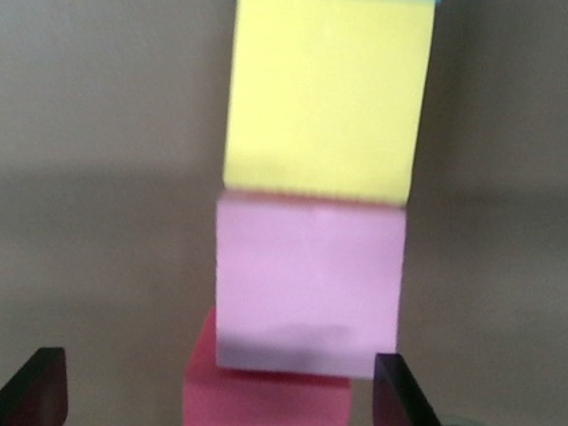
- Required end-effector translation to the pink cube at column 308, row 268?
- right by 1.1 inches; up by 1.4 inches; forward by 0.1 inches
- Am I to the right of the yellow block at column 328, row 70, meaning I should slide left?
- no
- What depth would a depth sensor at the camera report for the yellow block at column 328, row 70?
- 6.3 inches
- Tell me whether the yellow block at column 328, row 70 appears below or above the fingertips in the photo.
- above
